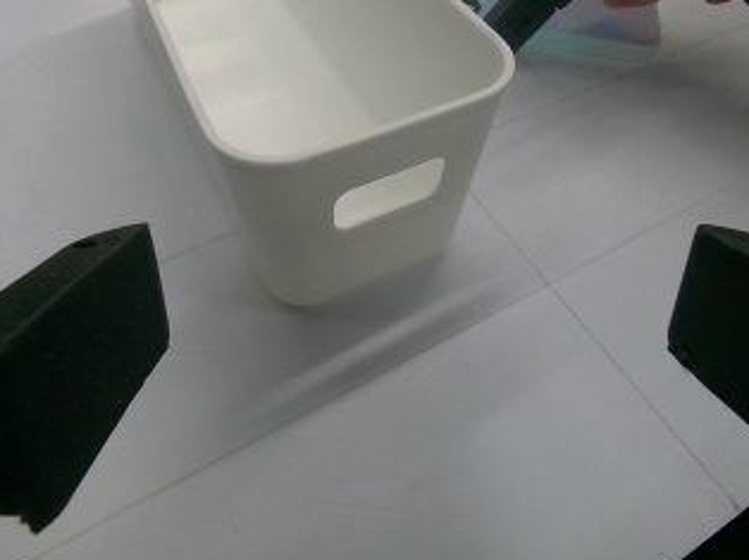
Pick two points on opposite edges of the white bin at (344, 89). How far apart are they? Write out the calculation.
Real size: about 9.8 cm
Edge pixels: (212, 160), (492, 32)
Size in the image = sqrt((492 - 212)^2 + (160 - 32)^2) = 308 px
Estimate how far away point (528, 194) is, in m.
0.257
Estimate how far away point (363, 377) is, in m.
0.205
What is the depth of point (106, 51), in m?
0.304
